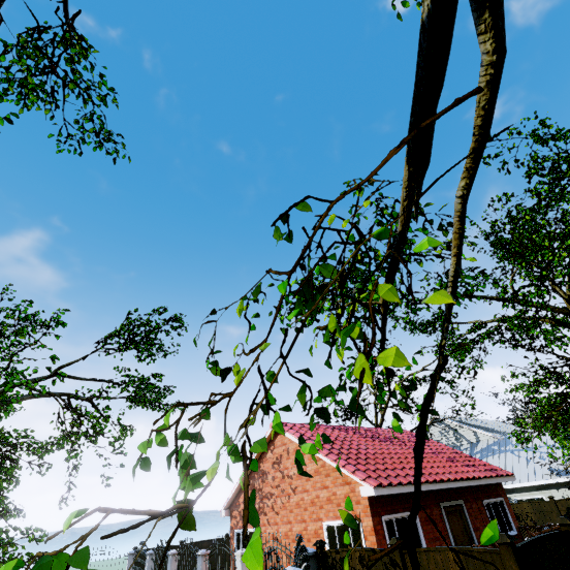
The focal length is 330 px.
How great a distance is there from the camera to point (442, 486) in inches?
525

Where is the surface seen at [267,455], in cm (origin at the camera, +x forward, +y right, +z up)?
(1686, -86, -853)

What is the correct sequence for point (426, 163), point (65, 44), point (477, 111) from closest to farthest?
1. point (477, 111)
2. point (426, 163)
3. point (65, 44)

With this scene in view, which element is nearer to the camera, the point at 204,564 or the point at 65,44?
the point at 65,44

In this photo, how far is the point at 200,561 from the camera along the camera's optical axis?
13918mm

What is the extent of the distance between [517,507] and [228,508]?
1865 centimetres

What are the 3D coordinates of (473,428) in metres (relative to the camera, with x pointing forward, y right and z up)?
(29.41, 16.57, -12.52)

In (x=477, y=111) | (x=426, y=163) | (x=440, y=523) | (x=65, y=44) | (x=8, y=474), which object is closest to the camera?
(x=477, y=111)

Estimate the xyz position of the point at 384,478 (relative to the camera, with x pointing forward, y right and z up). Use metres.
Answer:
(12.32, 3.65, -7.06)

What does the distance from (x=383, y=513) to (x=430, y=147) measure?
13066 millimetres

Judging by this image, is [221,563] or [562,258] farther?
[221,563]

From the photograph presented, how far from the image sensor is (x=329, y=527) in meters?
12.7

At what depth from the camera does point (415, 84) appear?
6.76ft

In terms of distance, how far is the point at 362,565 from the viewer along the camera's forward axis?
842 centimetres

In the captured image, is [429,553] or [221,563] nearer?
[429,553]

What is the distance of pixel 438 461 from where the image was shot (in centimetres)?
1603

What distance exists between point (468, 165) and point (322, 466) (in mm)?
14494

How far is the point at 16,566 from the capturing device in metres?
1.18

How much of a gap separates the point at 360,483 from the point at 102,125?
13.4 m

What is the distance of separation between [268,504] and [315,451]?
16662 mm

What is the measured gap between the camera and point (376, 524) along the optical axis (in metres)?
11.4

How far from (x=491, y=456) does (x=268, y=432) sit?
20.9 m

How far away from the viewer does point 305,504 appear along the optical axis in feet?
46.0
